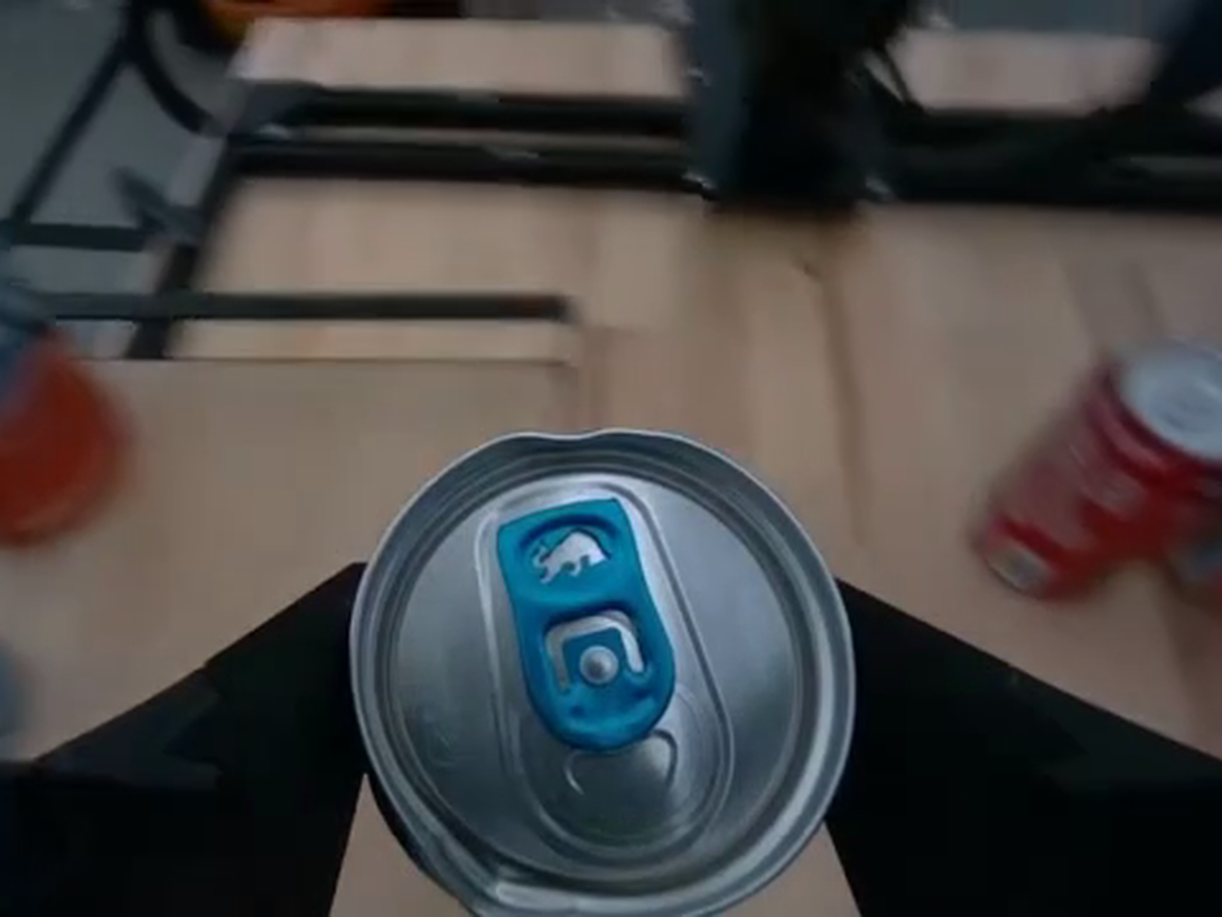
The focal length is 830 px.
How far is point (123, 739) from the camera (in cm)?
6.1
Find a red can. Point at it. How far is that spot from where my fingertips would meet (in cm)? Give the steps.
Where the fingertips would meet: pixel (581, 610), depth ≈ 11.0 cm
Red can: pixel (1174, 444), depth ≈ 28.5 cm
Ahead = object depth - fingertip depth = 28.5 - 11.0 = 17.5 cm
Right of the fingertips ≈ 22.5 cm
Down from the fingertips ≈ -2.7 cm
Straight-line distance = sqrt(ahead^2 + right^2 + down^2) = sqrt(17.5^2 + 22.5^2 + (-2.7)^2) = 28.6 cm
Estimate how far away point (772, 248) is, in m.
0.509
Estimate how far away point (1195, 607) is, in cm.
37.8
